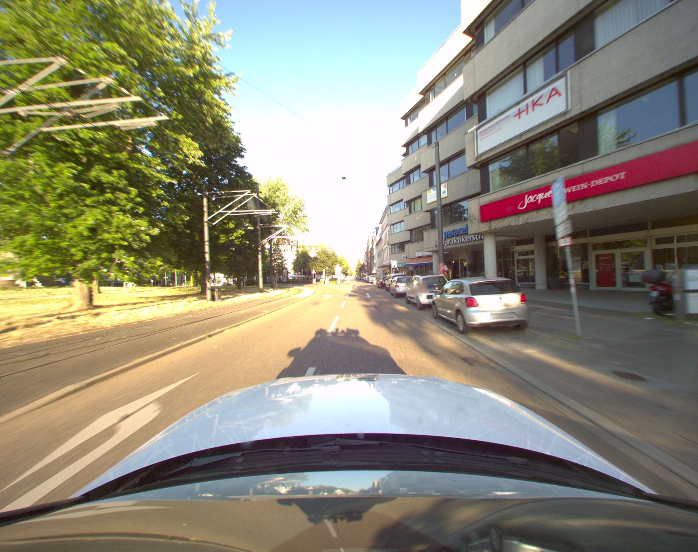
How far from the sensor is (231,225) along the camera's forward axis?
67.3ft

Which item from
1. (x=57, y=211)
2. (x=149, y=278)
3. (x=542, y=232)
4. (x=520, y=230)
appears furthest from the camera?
(x=542, y=232)

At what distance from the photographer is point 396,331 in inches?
293

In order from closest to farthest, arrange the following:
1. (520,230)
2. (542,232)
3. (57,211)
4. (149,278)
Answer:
(57,211)
(149,278)
(520,230)
(542,232)

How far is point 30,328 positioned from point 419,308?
44.0 ft

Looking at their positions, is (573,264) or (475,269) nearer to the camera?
(573,264)

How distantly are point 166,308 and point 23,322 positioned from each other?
4.89m

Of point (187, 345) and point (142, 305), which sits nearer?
point (187, 345)

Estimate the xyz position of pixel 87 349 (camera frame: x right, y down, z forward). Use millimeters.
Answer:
(-6195, 1724, 6076)

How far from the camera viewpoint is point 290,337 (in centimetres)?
683

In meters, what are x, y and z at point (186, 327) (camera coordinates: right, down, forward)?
(-5.43, 1.70, 8.46)

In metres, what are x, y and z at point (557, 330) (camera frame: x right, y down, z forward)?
(5.01, 1.36, 6.44)

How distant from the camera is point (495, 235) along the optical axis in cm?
1619

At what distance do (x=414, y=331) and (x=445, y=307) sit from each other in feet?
4.74

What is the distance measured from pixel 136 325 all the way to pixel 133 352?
521cm

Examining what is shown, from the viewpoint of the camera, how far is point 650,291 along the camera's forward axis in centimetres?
687

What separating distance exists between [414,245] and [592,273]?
68.1 feet

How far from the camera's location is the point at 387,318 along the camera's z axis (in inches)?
377

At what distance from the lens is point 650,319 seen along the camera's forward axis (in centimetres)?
663

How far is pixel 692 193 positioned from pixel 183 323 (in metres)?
17.5

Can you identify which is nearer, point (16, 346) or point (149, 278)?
point (16, 346)

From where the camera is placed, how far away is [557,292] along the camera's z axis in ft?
47.7

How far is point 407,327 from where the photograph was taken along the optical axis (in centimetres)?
791
